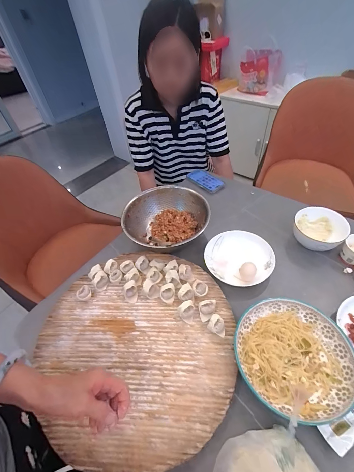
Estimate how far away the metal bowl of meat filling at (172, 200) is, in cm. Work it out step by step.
Edges: (121, 218), (210, 218)
Real size ≈ 26.7 cm
Size in pixels = 210 − 121 = 89 px
Focal length ≈ 230 px
Distance from the camera = focal length × real size ÷ size in pixels = 230 × 26.7 ÷ 89 = 69.0 cm
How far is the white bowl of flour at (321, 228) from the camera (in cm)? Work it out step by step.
Edges: (292, 229), (350, 229)
Real size ≈ 15.9 cm
Size in pixels = 350 − 292 = 58 px
Distance from the camera = focal length × real size ÷ size in pixels = 230 × 15.9 ÷ 58 = 63.1 cm
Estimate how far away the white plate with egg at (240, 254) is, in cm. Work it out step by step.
Edges: (203, 258), (275, 258)
Real size ≈ 18.9 cm
Size in pixels = 275 − 203 = 72 px
Distance from the camera = focal length × real size ÷ size in pixels = 230 × 18.9 ÷ 72 = 60.4 cm
